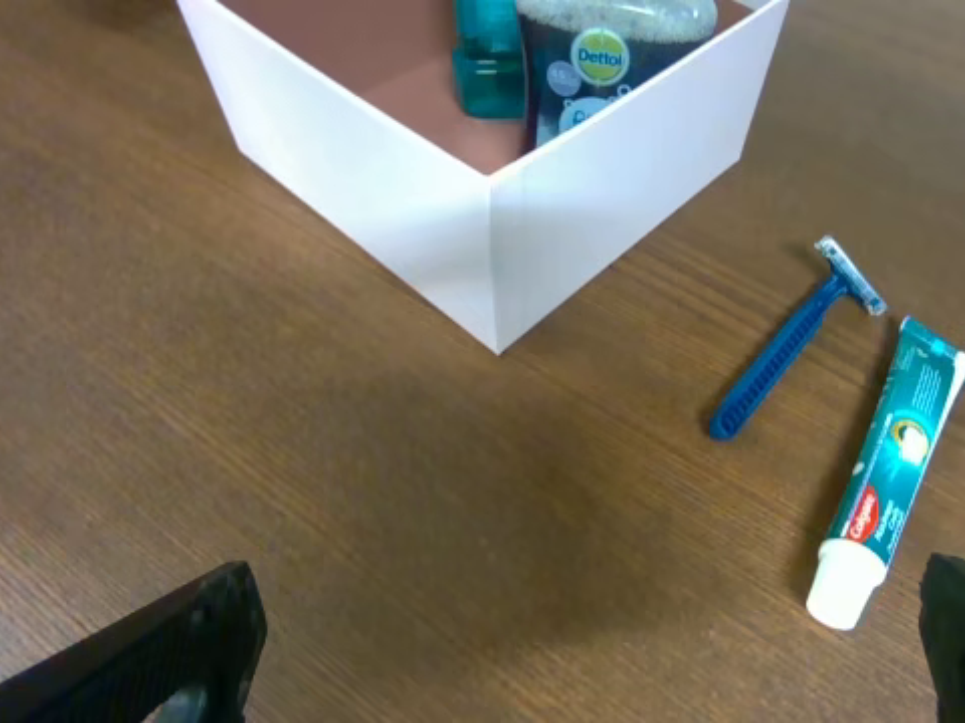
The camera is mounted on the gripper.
Getting the fingertips onto the translucent teal plastic bottle @ (x=489, y=51) requires moving 0.05 m left, 0.08 m up and 0.31 m forward.
The razor @ (x=847, y=282) lies to the gripper's right.
The axial distance from the jaws to the razor @ (x=847, y=282) is 0.22 m.
